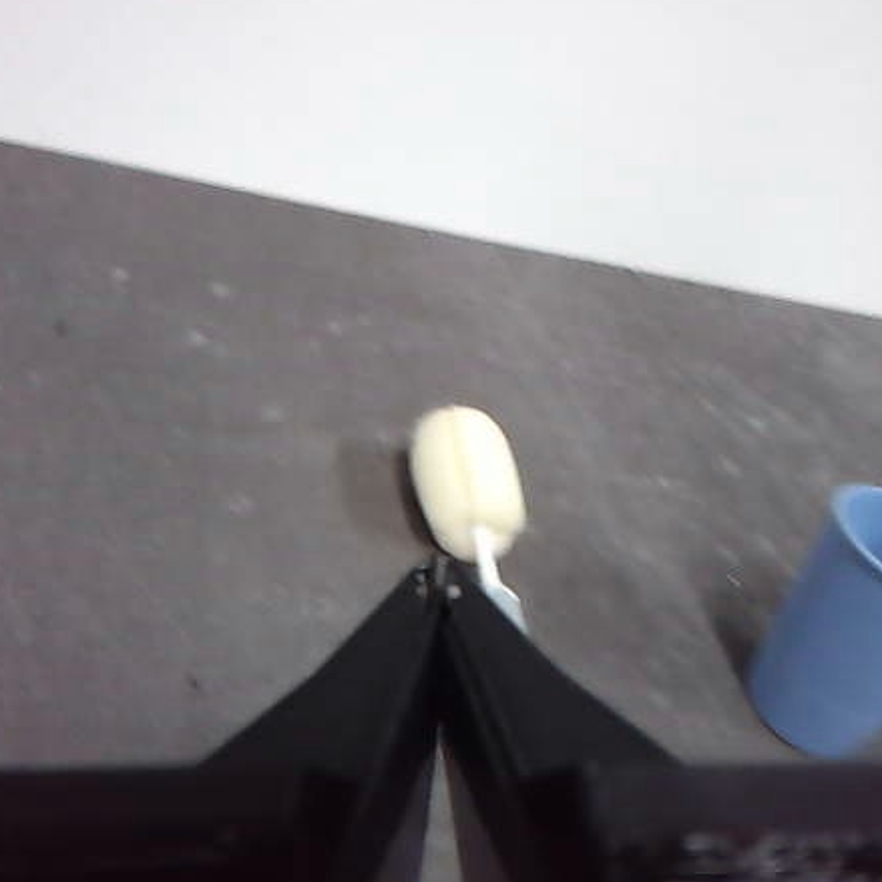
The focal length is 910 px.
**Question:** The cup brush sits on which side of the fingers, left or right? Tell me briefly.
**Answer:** right

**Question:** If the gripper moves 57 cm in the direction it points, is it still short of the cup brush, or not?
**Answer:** nope

